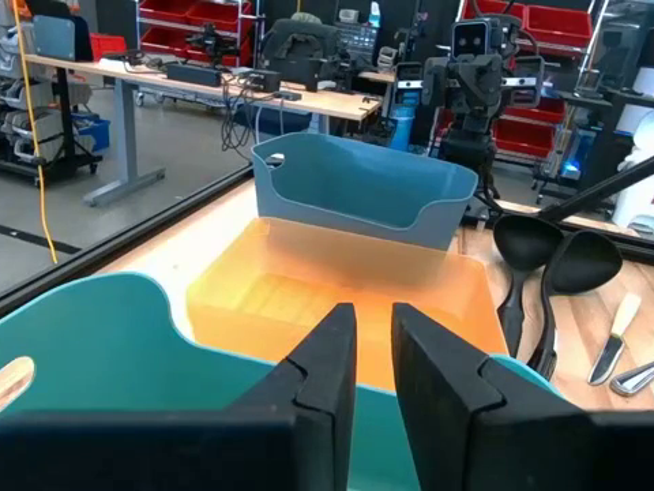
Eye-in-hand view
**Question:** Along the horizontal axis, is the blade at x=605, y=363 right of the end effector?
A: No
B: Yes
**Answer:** B

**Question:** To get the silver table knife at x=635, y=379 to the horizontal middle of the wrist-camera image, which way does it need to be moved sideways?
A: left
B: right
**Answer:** A

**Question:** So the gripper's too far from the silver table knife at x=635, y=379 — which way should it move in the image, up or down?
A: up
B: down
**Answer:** B

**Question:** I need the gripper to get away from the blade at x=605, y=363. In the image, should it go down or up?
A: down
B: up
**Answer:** B

